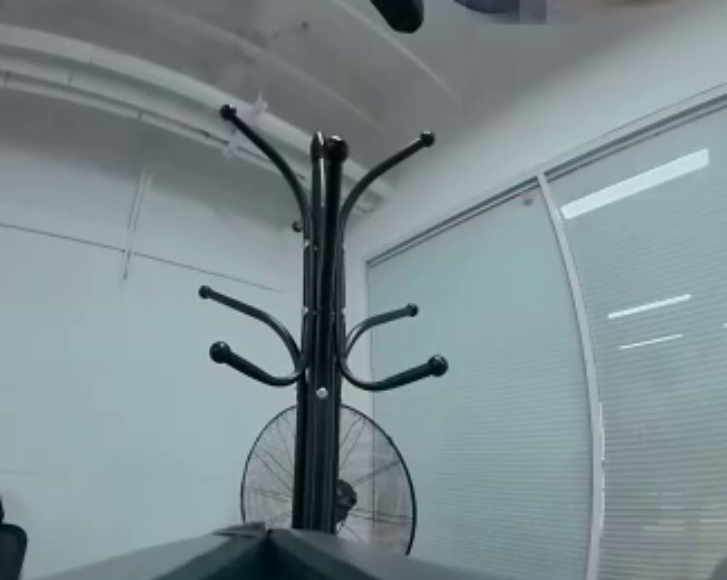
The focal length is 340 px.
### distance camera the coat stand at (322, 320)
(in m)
0.383 meters

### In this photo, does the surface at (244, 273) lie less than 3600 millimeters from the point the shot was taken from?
yes

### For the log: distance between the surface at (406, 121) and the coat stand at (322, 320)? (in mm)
2299 millimeters

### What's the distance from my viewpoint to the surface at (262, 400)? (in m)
1.606 meters

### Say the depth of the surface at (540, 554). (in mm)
1031 millimeters

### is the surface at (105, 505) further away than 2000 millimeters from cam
no

